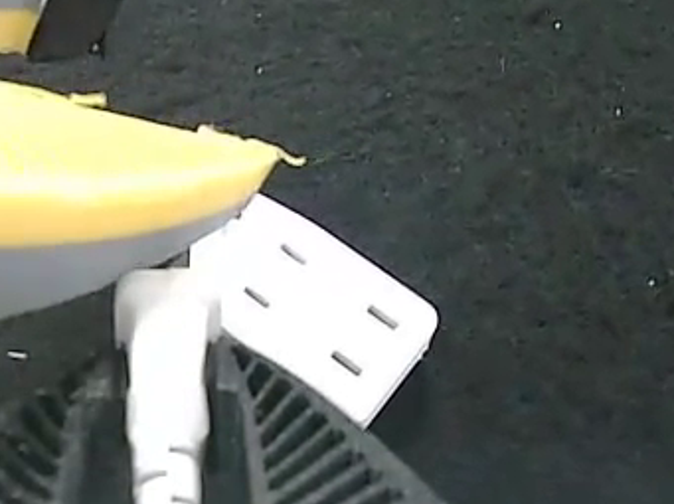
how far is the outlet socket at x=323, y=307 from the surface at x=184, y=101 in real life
7.3cm

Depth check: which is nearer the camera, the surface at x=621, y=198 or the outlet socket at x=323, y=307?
the outlet socket at x=323, y=307

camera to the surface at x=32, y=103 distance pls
10.1cm

